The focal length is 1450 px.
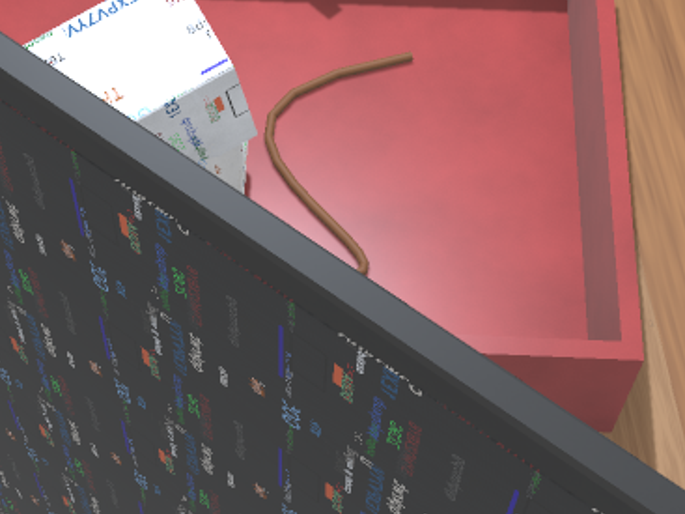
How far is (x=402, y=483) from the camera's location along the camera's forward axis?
0.932ft

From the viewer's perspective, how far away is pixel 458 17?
87.5cm

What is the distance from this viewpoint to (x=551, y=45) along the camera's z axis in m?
0.865

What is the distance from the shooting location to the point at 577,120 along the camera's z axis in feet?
2.706

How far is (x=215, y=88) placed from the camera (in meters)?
0.687

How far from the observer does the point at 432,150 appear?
821 mm

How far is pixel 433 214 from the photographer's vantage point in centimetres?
79.7

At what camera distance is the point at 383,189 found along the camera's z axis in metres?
0.805
